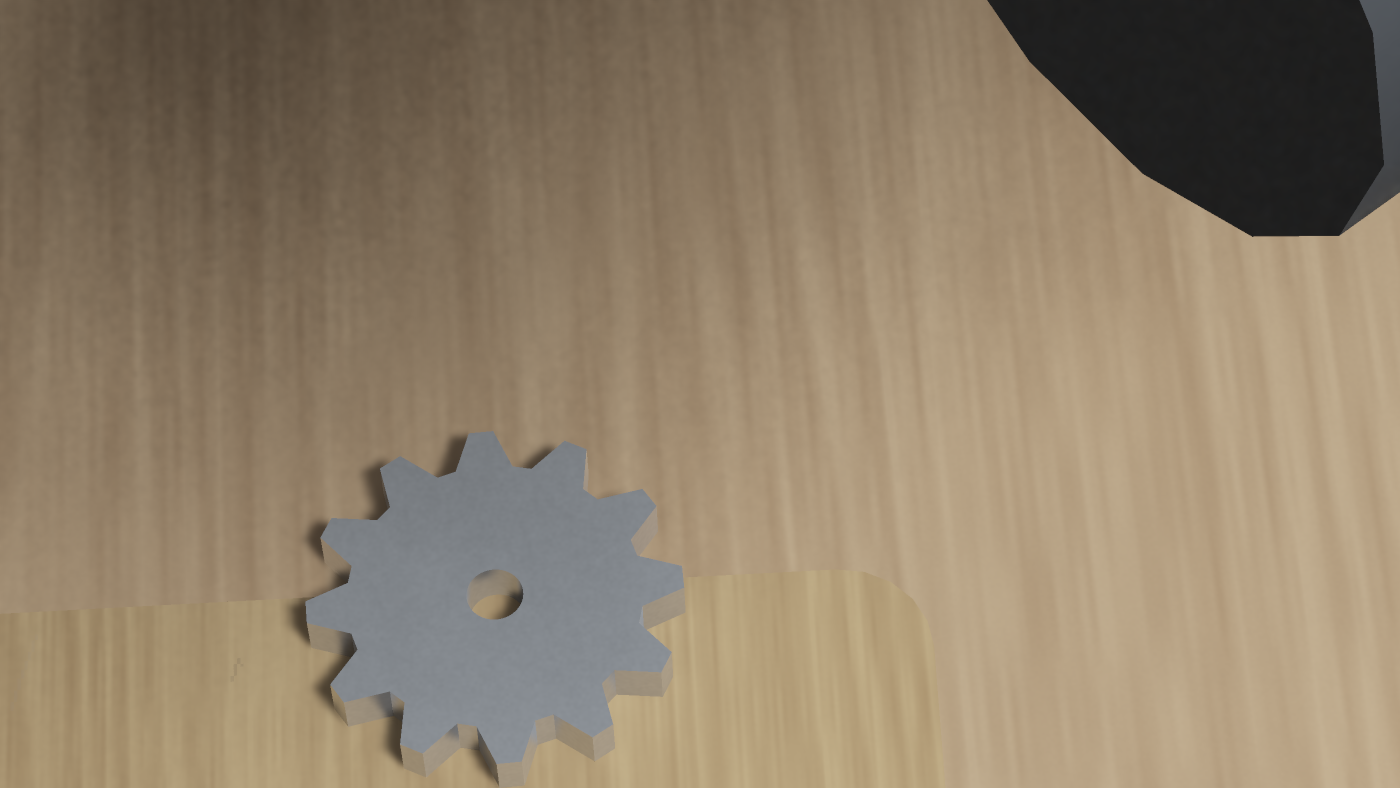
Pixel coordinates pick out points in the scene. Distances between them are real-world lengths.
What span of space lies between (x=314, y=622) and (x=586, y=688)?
1.50 inches

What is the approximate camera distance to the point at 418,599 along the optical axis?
70.9 centimetres

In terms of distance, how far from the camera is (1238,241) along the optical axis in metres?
0.744

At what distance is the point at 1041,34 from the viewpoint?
42.7cm

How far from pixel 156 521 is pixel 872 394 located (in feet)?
0.331

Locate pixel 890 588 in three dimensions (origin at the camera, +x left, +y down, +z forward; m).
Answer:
(-0.026, 0.026, 0.716)

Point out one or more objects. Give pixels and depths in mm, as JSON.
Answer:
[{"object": "gear", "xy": [513, 657], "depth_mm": 704}]

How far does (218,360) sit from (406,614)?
0.054m

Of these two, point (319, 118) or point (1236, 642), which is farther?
point (319, 118)

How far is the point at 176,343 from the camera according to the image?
2.426 ft

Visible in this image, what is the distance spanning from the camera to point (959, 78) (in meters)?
0.759

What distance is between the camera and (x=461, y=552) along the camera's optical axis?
71.3cm

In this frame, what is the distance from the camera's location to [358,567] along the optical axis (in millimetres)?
712

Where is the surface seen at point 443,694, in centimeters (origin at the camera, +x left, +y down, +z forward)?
(3.4, 4.0, 70.1)

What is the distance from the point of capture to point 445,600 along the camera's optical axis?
709 mm
